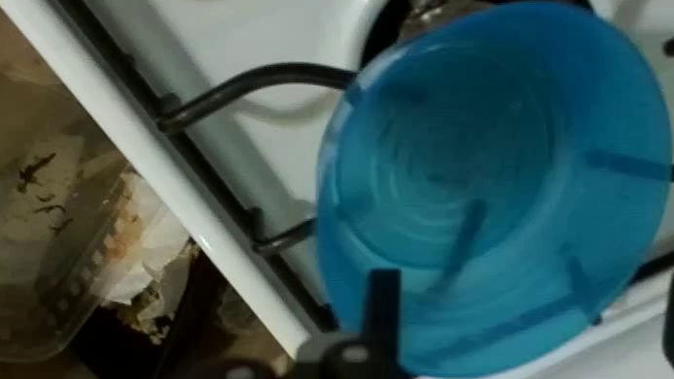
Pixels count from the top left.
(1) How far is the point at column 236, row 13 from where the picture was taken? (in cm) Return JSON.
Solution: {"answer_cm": 27.7}
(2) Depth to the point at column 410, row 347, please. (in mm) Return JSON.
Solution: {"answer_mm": 244}
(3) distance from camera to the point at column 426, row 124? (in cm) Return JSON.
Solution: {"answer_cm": 24.8}
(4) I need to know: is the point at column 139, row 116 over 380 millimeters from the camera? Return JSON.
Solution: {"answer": false}
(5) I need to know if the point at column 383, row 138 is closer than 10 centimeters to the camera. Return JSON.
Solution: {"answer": false}
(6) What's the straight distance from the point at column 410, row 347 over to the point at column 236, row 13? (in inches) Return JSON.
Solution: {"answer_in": 5.5}
